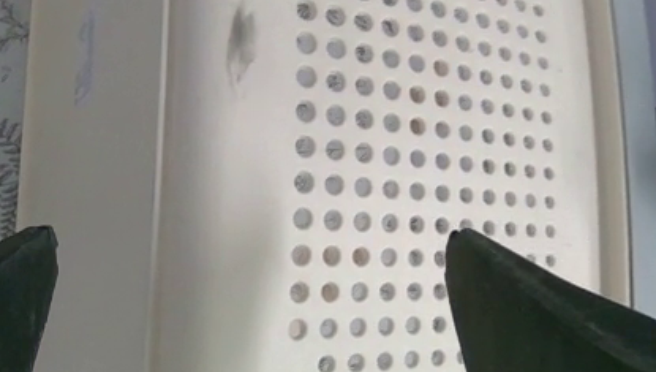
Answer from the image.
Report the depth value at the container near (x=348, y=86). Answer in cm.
20 centimeters, roughly.
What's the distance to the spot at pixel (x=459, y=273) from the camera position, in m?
It's roughly 0.14 meters from the lens.
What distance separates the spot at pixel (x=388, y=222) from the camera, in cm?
21 centimeters from the camera.
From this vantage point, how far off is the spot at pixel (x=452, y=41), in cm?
Roughly 23 centimeters.
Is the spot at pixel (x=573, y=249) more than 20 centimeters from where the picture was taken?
Yes
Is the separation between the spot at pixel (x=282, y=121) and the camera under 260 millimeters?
Yes
